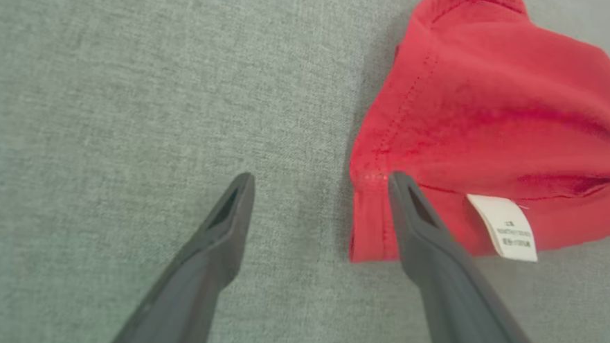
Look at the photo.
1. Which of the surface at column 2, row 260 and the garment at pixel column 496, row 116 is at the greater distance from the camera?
the garment at pixel column 496, row 116
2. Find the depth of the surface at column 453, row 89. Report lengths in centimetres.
15 cm
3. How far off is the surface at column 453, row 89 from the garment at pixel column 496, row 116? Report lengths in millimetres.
33 mm
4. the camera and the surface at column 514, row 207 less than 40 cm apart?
yes
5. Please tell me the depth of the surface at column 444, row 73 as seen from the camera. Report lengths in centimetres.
15 cm
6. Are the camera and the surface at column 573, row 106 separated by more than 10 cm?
yes
